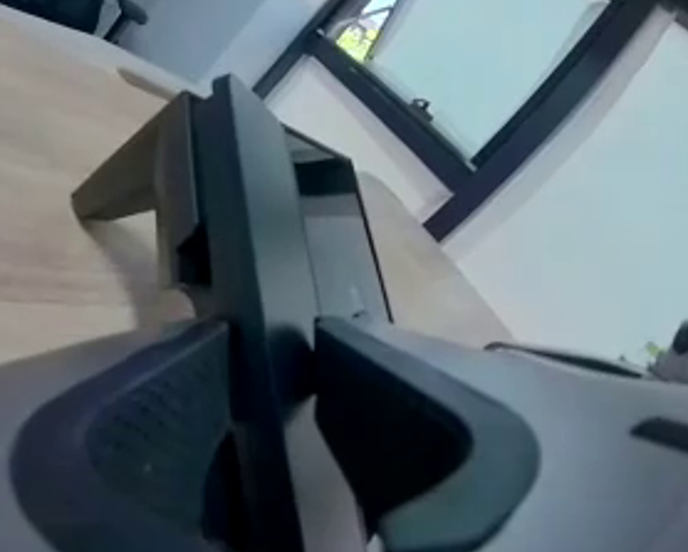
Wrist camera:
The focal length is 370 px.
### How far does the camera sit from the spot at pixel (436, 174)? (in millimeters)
1103

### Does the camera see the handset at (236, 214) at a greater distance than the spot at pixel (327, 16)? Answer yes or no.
no

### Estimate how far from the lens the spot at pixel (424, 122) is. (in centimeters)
111.1

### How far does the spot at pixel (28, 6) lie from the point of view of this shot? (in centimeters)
68.0

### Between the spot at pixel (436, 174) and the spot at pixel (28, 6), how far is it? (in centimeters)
140.7

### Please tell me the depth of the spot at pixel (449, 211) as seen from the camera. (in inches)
41.4

